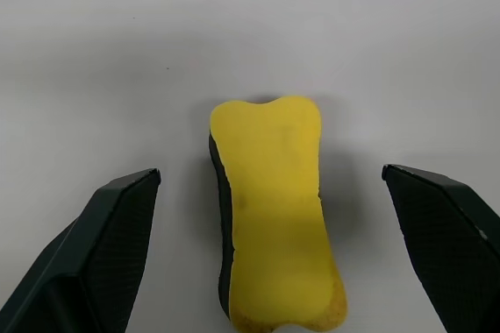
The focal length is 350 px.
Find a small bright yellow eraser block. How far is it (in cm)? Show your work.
Position in the image: (285, 281)
Edges: (267, 103), (285, 323)
Apparent span = √((285 − 267)² + (323 − 103)²) = 221 px
Physical span ≈ 6.7 cm
Distance from the camera = focal length × physical span ÷ apparent span = 350 × 6.7 ÷ 221 = 10.6 cm
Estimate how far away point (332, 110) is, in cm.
13.5
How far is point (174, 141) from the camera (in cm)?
13.3
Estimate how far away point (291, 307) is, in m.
0.095
